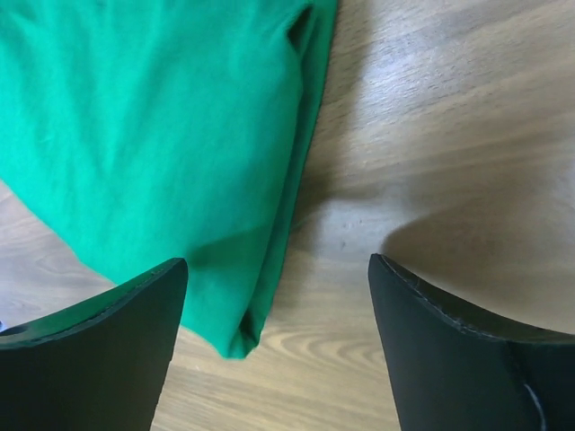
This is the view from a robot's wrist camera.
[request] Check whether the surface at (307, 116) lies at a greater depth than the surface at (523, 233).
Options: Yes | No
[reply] Yes
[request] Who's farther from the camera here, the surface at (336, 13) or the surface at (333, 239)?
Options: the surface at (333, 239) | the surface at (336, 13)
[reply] the surface at (333, 239)
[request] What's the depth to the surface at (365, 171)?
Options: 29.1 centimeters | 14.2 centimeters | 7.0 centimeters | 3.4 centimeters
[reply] 14.2 centimeters
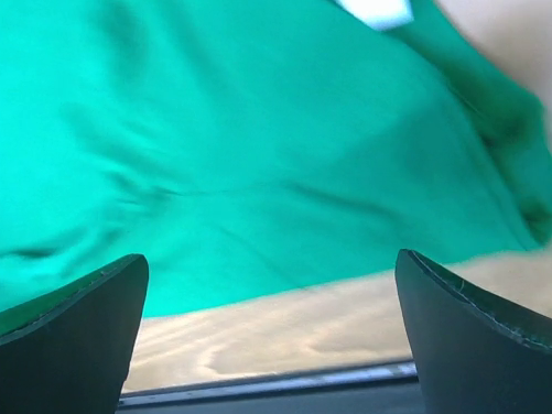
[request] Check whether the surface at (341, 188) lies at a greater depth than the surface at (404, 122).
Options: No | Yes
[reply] Yes
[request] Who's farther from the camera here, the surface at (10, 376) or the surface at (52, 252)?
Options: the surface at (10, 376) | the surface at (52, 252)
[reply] the surface at (52, 252)
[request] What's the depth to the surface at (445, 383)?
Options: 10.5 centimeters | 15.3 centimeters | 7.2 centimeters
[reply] 10.5 centimeters
